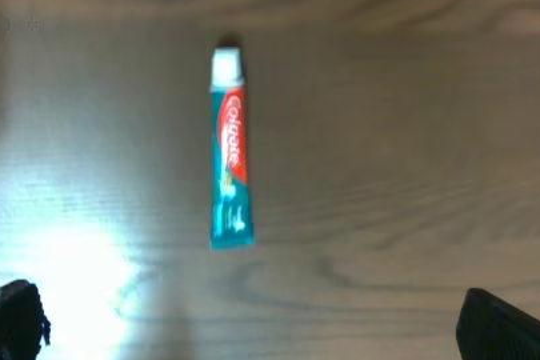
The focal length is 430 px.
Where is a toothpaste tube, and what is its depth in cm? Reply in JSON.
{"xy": [231, 235], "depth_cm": 32.5}
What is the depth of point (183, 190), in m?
0.32
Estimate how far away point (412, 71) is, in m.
0.32
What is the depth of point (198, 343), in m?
0.36
